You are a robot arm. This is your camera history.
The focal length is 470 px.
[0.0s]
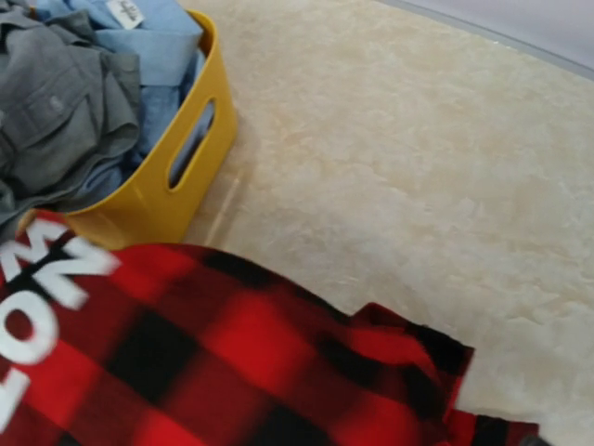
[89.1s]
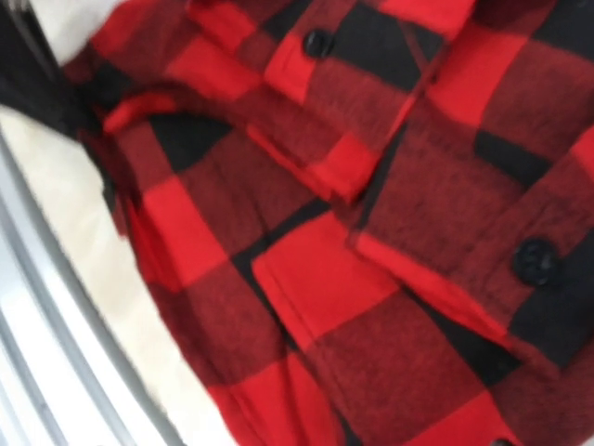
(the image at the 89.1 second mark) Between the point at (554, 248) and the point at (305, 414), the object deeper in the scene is the point at (305, 414).
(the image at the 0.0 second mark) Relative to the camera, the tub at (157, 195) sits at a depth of 331 mm.
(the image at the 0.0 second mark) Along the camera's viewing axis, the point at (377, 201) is 389 mm out.
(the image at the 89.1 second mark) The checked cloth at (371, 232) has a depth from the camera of 125 mm.
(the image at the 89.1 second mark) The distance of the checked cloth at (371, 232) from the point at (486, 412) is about 59 mm.
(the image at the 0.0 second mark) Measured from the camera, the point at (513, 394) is 298 mm away.
